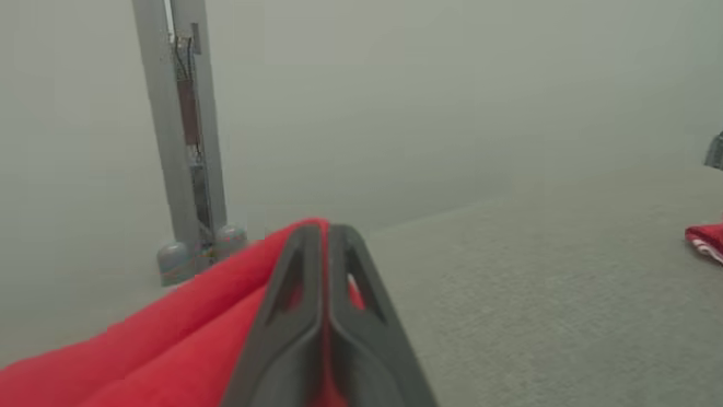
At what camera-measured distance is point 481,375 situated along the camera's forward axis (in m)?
0.311

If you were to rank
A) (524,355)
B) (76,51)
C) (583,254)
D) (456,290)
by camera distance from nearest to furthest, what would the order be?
(524,355), (456,290), (583,254), (76,51)

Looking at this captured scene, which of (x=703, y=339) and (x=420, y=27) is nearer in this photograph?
(x=703, y=339)

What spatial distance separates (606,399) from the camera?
297mm

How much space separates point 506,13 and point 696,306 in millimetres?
490

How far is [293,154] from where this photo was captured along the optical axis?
70.0 cm

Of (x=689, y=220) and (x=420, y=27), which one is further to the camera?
(x=420, y=27)

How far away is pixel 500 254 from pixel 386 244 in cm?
9.1

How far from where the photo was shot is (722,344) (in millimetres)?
339

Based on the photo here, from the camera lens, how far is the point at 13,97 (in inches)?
20.24

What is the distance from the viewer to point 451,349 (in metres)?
0.330

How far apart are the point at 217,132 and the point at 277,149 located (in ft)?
0.268

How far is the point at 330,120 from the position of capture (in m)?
0.699

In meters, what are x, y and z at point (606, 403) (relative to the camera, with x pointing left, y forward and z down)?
(-0.132, 0.295, 0.108)

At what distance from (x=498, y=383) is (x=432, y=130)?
0.512 metres

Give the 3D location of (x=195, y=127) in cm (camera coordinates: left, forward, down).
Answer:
(19.8, 62.8, -9.0)

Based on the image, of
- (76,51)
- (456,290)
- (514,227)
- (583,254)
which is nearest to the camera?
(456,290)

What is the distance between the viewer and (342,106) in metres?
0.698

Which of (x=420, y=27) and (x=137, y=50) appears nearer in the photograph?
(x=137, y=50)

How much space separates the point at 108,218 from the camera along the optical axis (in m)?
0.617

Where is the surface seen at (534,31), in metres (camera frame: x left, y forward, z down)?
(-0.242, 0.766, -0.243)

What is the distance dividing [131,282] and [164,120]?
0.715 feet

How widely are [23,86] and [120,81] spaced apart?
0.092 meters
